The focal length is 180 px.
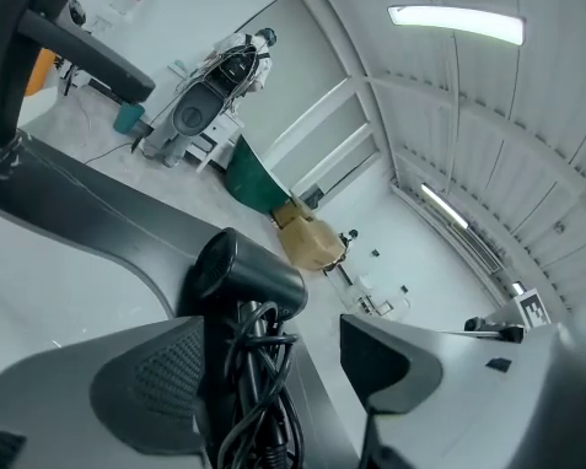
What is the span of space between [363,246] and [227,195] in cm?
403.4

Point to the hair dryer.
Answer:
(247,275)

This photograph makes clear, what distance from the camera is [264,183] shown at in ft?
8.024

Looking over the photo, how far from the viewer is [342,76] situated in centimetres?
243.3

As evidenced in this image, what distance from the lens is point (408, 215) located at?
4.640 m

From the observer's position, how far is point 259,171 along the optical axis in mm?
2265

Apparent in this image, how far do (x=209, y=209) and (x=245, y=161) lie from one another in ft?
2.737

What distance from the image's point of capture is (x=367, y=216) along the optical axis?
206.03 inches

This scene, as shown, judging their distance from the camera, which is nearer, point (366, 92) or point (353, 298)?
point (366, 92)

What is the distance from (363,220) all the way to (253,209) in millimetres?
3644

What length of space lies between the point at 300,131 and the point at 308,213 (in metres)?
1.393

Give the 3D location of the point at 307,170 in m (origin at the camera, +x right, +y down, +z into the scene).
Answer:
(0.307, -1.312, 3.641)

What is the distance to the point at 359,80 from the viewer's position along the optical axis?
251.1cm

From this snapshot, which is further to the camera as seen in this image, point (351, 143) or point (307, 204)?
point (307, 204)

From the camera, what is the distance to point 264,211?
117.80 inches

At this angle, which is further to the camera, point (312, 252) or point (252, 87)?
point (312, 252)

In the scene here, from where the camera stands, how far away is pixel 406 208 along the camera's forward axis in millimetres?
4726

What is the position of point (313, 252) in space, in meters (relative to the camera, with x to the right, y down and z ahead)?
(0.297, 0.255, 2.627)
